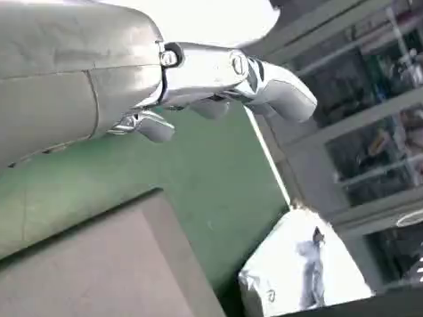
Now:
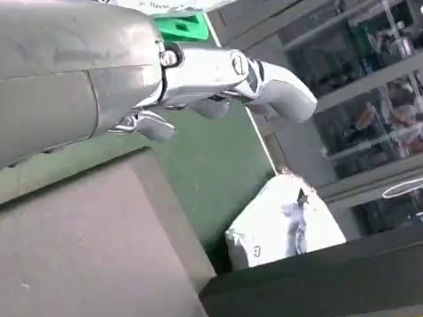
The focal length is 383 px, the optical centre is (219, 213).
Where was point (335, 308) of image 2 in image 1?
out of view
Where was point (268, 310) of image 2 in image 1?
out of view
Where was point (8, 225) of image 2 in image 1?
[8, 284]
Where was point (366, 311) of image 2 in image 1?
out of view
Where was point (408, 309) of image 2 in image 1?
out of view
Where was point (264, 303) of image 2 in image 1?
out of view
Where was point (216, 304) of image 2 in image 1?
out of view
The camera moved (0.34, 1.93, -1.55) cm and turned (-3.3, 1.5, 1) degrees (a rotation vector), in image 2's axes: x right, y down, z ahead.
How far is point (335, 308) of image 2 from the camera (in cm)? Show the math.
Match in image 1: out of view, so can't triangulate
Estimated depth: about 26.7 cm
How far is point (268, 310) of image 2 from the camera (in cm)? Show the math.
Match in image 1: out of view, so can't triangulate
Estimated depth: about 29.1 cm
